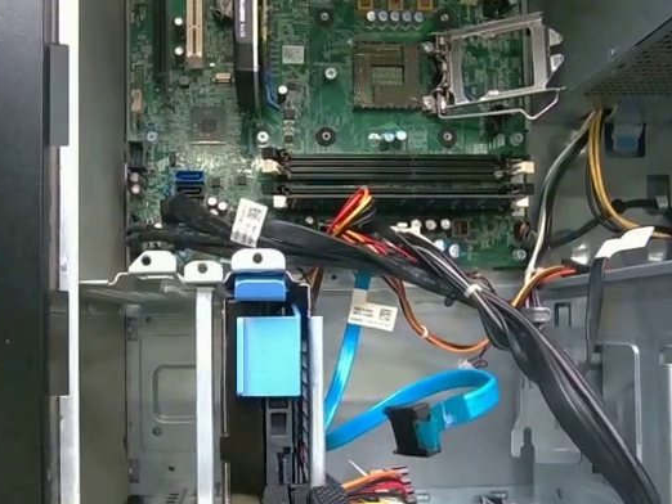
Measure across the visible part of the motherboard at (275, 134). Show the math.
Actual size ≈ 24.3 cm
Edge pixels: (128, 134), (525, 134)
Size in the image = 525 - 128 = 397 px
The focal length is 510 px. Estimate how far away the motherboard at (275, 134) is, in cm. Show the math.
Distance = focal length × actual size / size in the image = 510 × 24.3 / 397 = 31.2 cm
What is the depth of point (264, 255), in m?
0.166
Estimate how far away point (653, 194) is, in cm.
32.6
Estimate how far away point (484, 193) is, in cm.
30.4
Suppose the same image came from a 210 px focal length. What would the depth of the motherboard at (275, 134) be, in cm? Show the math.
Distance = focal length × actual size / size in the image = 210 × 24.3 / 397 = 12.9 cm
